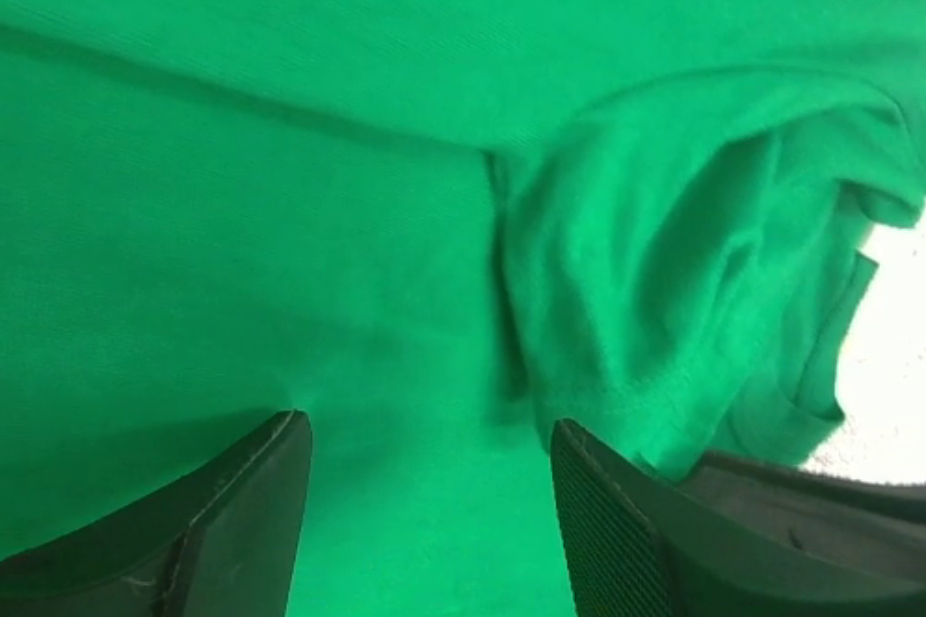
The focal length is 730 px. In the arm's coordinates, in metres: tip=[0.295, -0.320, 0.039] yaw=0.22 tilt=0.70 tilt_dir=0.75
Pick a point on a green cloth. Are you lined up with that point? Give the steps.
Green cloth: at (441, 175)
Where the gripper would land if it went straight down: (373, 389)
Gap right in the picture ≈ 0.017 m
Gap up in the picture ≈ 0.047 m
Picture right, in the arm's axes = (cos(yaw), sin(yaw)) = (cos(0.22), sin(0.22)) = (0.976, 0.218)
Picture up, in the arm's axes = (-sin(yaw), cos(yaw)) = (-0.218, 0.976)
Move = gap right * picture right + gap up * picture up = 0.017 * (0.976, 0.218) + 0.047 * (-0.218, 0.976) = (0.006, 0.050) m
Target = tip + move = (0.295, -0.320) + (0.006, 0.050) = (0.301, -0.270) m
Distance to move = sqrt(0.006^2 + 0.050^2) = 0.050 m
Lined up (within 0.02 m)? 0.050 >= 0.02, so no
